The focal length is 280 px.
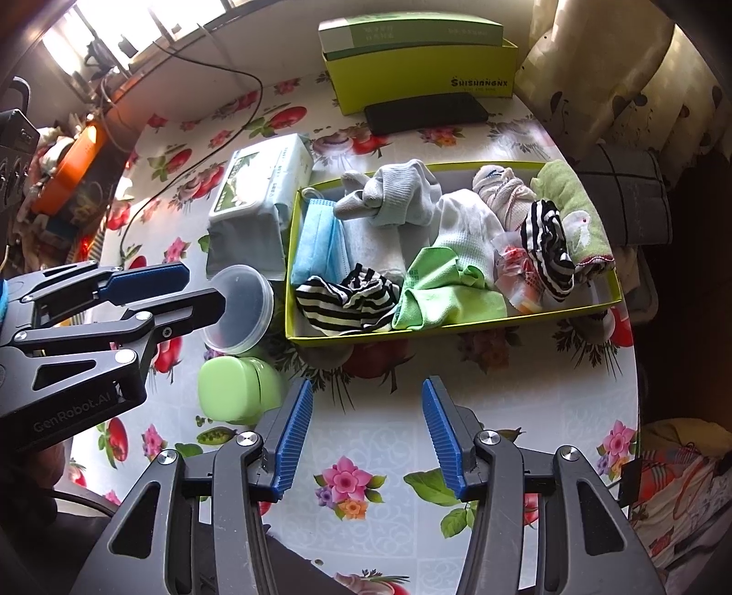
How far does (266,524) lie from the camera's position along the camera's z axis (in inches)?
7.69

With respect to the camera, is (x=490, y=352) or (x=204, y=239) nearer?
(x=490, y=352)

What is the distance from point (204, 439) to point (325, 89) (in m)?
0.561

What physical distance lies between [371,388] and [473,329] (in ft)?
0.303

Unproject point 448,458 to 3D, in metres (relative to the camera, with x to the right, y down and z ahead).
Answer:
(0.027, 0.047, 0.079)

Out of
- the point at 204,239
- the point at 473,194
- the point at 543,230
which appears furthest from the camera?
the point at 204,239

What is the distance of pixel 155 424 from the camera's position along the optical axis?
0.249m

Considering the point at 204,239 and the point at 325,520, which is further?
the point at 204,239

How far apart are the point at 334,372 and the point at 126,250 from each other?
0.452 metres

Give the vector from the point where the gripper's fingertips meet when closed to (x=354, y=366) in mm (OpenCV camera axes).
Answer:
(-10, 9, 98)

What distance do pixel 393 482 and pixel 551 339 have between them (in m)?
0.175

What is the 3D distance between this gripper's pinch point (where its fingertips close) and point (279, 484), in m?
0.069

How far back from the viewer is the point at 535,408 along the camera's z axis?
18.7 centimetres

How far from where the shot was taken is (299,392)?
10.7 centimetres

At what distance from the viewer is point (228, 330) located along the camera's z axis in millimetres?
197

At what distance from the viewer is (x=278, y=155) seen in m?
0.243

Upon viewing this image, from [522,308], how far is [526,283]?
1.9 cm

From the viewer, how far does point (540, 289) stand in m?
0.179

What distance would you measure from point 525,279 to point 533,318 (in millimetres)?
30

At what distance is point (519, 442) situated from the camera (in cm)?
18.1

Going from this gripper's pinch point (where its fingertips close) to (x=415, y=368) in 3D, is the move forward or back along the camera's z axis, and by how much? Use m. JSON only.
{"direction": "forward", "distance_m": 0.089}

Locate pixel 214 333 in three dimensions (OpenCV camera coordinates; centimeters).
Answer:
(-11.9, 1.8, 19.9)

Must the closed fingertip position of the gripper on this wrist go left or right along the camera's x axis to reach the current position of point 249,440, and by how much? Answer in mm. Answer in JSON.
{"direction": "left", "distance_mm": 38}

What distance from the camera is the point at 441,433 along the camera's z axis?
0.294 ft

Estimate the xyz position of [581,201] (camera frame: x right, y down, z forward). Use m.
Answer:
(0.182, -0.093, 0.172)

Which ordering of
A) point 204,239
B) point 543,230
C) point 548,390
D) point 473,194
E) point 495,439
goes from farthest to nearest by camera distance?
1. point 204,239
2. point 473,194
3. point 548,390
4. point 543,230
5. point 495,439
